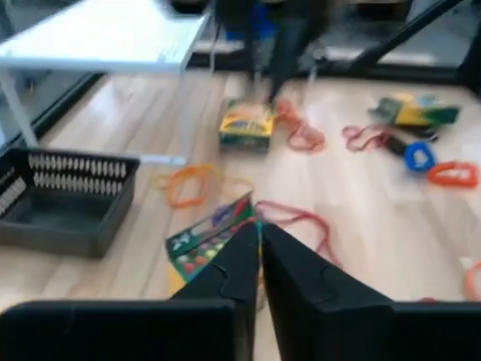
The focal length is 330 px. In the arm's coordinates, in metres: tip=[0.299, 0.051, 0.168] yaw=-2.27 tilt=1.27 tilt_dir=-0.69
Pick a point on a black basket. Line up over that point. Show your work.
Black basket: at (44, 201)
Where the gripper would land: below the picture
Offset right in the picture ≈ -0.230 m
Offset up in the picture ≈ 0.209 m
Picture right, in the arm's axes = (cos(yaw), sin(yaw)) = (cos(-2.27), sin(-2.27)) = (-0.644, -0.765)
Picture up, in the arm's axes = (-sin(yaw), cos(yaw)) = (0.765, -0.644)
Move = offset right × picture right + offset up × picture up = -0.230 × (-0.644, -0.765) + 0.209 × (0.765, -0.644) = (0.308, 0.041) m
Target = tip + move = (0.299, 0.051) + (0.308, 0.041) = (0.607, 0.092) m
Length of the move = √(0.308² + 0.041²) = 0.311 m
Lined up before the move (within 0.02 m)? 0.311 ≥ 0.02, so no
